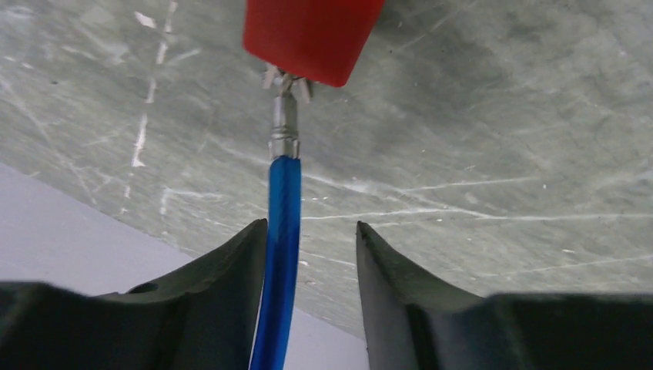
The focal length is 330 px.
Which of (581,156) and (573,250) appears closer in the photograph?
(581,156)

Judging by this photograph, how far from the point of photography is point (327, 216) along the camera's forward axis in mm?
226

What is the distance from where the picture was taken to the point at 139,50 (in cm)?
14.7

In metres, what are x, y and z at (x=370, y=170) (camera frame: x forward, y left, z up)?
(0.164, -0.022, 0.008)

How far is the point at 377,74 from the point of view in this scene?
11.4cm

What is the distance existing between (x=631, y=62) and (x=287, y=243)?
0.113 m

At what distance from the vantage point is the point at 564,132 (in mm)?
108

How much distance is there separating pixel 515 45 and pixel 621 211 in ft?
0.292

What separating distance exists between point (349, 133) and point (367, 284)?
0.067m

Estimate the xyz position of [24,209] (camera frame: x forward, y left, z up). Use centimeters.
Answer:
(44.2, 40.5, -3.0)

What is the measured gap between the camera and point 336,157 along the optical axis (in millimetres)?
165

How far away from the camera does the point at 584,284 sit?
0.605 feet

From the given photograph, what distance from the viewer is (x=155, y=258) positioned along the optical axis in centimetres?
51.2

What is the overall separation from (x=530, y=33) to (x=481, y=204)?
8.7cm

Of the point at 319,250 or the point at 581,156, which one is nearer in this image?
the point at 581,156

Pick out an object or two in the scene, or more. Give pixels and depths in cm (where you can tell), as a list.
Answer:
- red block (312, 35): 8.7 cm
- cable (281, 232)

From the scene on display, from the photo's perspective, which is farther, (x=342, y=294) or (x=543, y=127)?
(x=342, y=294)

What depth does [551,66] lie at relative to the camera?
0.092m
